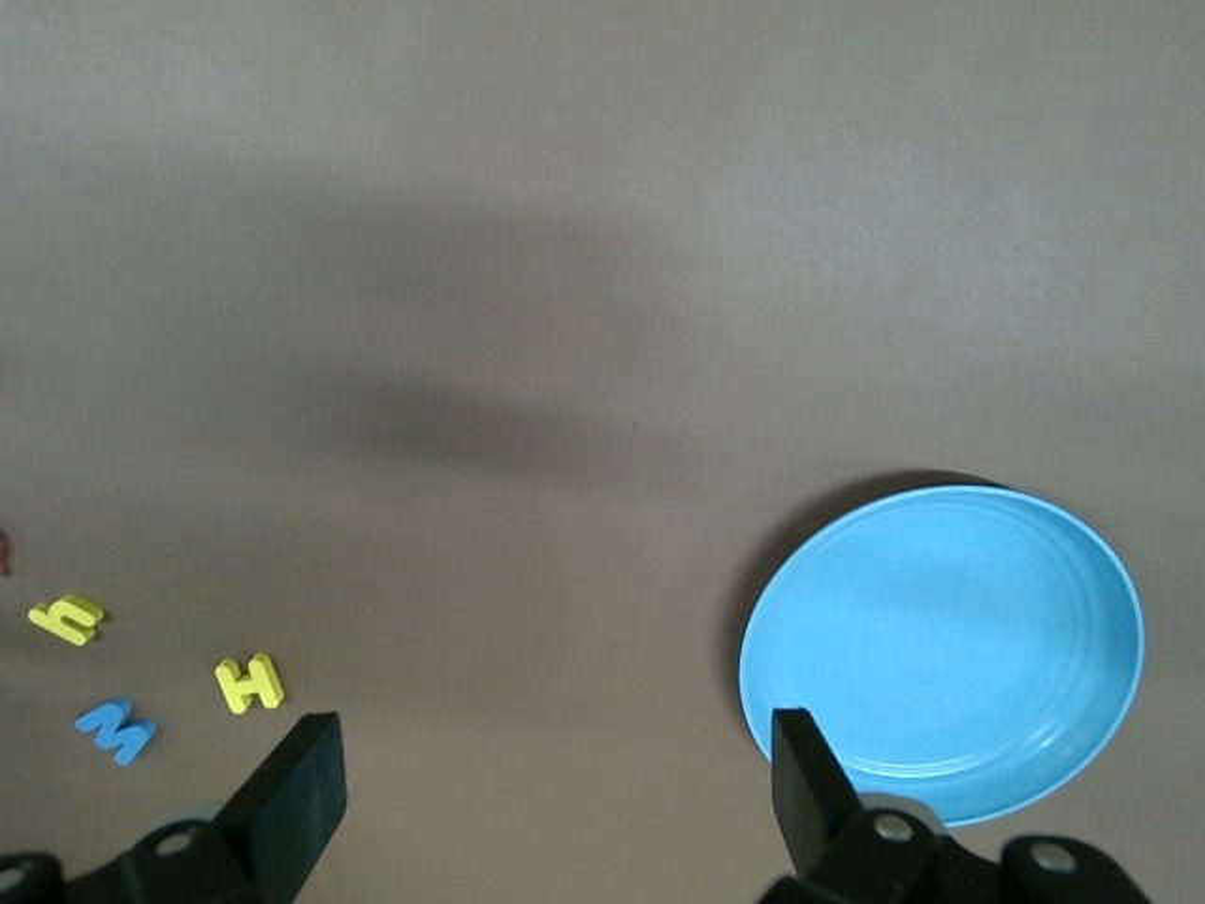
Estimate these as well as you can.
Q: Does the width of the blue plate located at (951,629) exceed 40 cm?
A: no
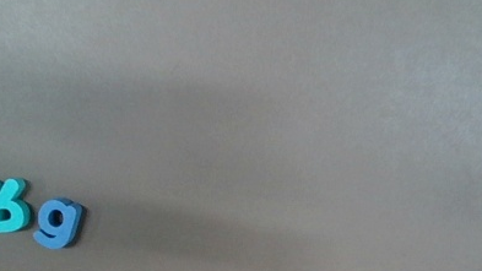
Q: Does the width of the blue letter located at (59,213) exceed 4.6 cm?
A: no
